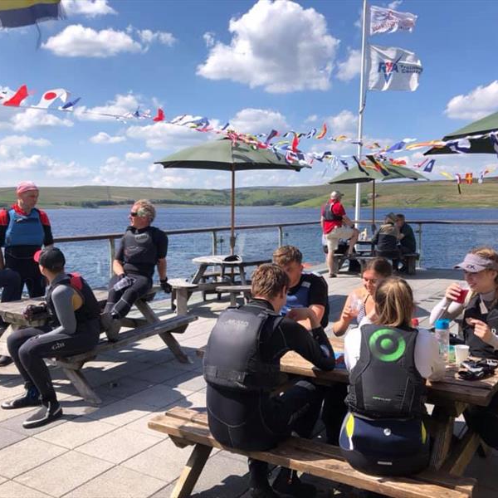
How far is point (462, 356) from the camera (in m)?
2.68
